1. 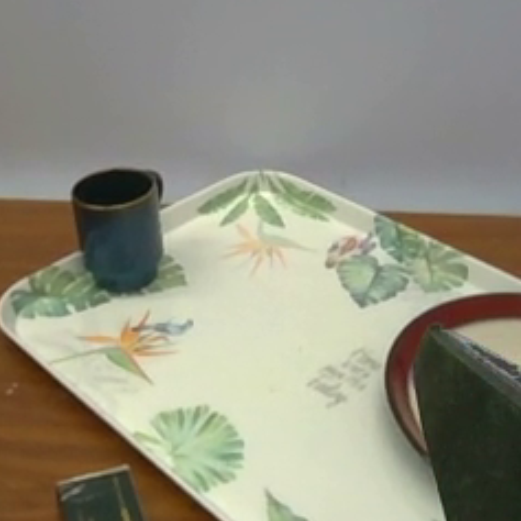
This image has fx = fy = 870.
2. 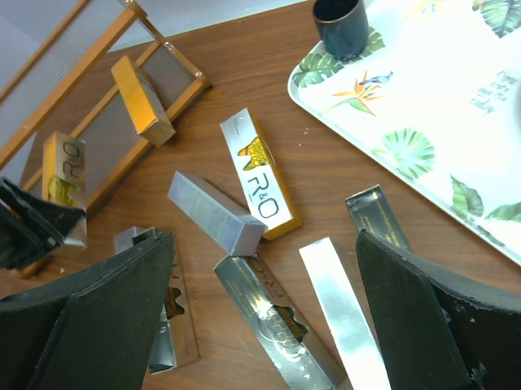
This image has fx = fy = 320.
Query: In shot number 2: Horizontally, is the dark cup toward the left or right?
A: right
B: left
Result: A
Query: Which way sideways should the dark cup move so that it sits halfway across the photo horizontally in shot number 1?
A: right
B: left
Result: A
